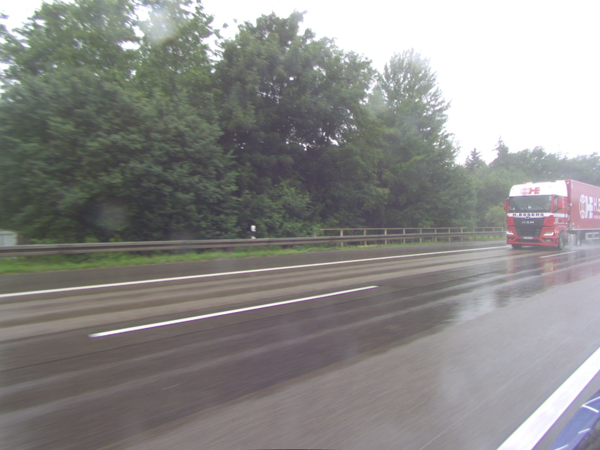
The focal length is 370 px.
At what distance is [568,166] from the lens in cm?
7957

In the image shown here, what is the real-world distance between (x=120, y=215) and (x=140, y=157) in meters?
2.58

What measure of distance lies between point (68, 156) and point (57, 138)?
0.73 metres

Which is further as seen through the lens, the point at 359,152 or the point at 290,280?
the point at 359,152

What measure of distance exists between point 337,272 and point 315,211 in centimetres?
1569

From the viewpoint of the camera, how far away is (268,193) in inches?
876

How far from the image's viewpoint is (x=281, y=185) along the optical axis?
74.0 feet

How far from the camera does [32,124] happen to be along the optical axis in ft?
43.0

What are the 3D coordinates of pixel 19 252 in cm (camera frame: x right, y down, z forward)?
(-815, 78, 1071)

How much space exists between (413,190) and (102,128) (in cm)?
2662

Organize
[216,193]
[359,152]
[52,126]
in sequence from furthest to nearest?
[359,152] → [216,193] → [52,126]

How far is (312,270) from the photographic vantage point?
11.1 meters

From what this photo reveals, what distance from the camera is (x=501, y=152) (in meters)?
78.0

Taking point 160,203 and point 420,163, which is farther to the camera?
point 420,163

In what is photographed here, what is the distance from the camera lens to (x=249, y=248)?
16.1 m

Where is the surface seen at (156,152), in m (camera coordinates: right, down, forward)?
(-5.77, -2.82, 14.84)

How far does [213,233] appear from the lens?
1846cm

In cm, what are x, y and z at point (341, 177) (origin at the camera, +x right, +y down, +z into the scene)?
(315, -346, 2857)

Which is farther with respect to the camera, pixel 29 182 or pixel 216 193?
pixel 216 193

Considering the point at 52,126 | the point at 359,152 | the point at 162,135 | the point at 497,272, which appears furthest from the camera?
the point at 359,152

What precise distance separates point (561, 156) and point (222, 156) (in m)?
80.6

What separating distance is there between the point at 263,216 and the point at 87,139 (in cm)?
1052

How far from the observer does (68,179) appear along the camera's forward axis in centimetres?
1418
